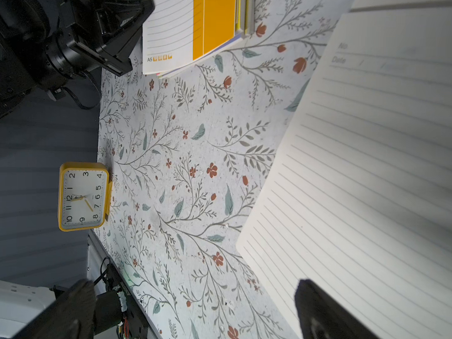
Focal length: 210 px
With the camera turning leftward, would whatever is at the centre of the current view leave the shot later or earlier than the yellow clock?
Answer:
Earlier
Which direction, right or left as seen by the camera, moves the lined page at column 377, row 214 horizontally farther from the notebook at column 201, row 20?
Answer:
Right
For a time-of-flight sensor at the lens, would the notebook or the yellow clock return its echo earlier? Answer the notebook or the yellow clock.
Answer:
The notebook
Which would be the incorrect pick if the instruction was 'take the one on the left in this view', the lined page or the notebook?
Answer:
The lined page
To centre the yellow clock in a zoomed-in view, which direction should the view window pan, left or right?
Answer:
Left
